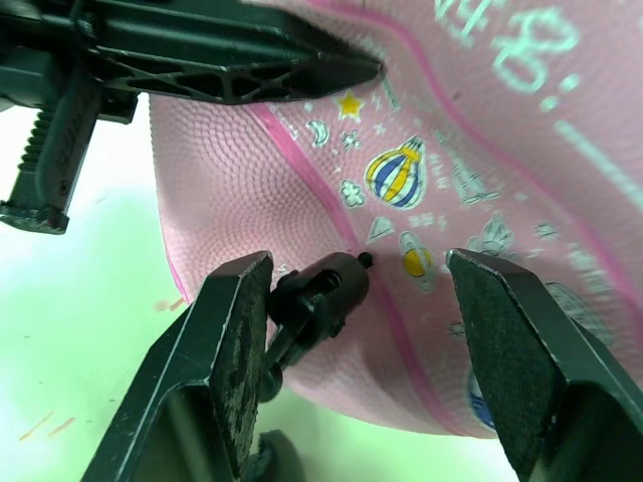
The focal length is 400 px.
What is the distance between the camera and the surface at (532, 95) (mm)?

About 75 millimeters.

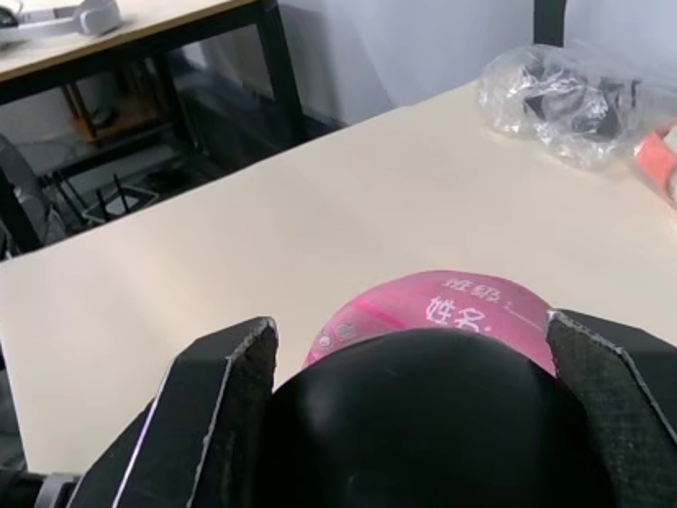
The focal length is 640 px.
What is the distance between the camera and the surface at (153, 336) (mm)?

About 576 millimeters.

